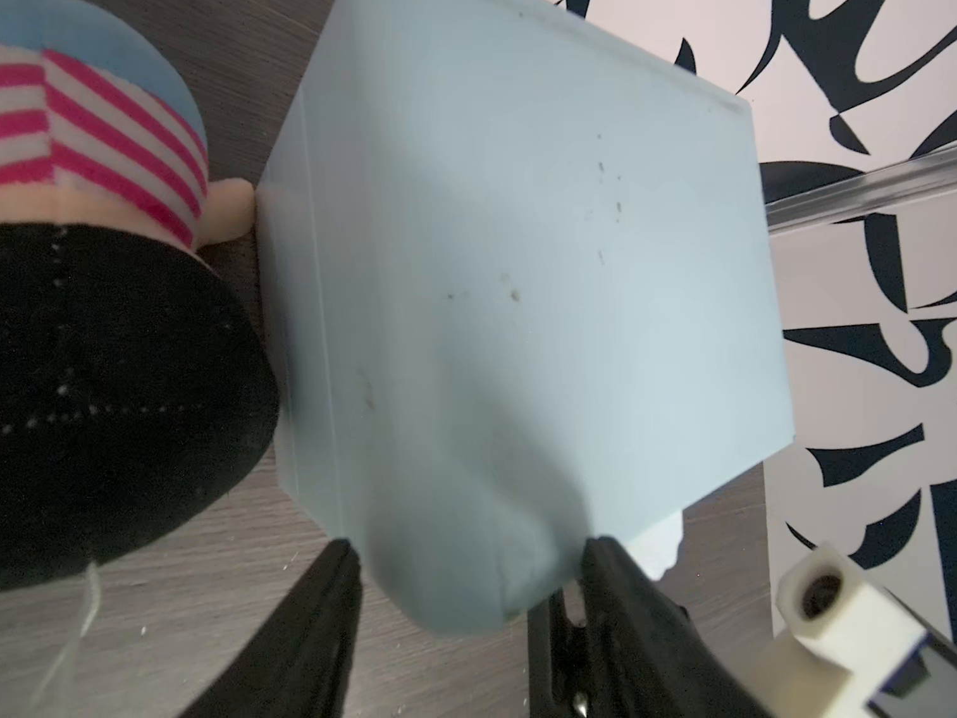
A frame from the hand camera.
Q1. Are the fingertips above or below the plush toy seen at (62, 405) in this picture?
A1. below

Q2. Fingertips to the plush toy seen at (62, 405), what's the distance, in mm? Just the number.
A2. 97

